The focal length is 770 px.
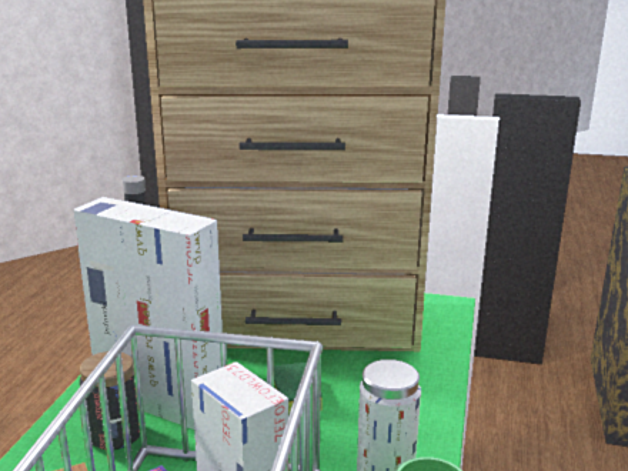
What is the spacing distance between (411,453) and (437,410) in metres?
0.185

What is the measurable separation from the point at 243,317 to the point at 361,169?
29.6 cm

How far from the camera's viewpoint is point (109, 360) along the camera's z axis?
32.59 inches

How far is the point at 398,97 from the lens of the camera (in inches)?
41.72

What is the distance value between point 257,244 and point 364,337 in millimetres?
224

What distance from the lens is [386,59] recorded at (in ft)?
3.414

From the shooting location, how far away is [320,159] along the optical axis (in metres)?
1.092

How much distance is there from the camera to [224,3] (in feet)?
3.335

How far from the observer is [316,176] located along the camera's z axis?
3.614 feet

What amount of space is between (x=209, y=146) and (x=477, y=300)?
87.3cm

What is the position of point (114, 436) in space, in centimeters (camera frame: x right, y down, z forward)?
(-25.3, 25.4, 96.2)

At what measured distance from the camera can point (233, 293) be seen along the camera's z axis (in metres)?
1.172

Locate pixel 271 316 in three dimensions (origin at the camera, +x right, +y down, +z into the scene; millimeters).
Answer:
(-65, 124, 1186)

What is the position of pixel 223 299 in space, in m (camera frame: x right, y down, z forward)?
(-0.139, 0.097, 1.176)

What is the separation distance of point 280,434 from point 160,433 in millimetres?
269

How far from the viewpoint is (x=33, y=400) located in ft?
8.549

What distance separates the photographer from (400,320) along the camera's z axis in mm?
1185
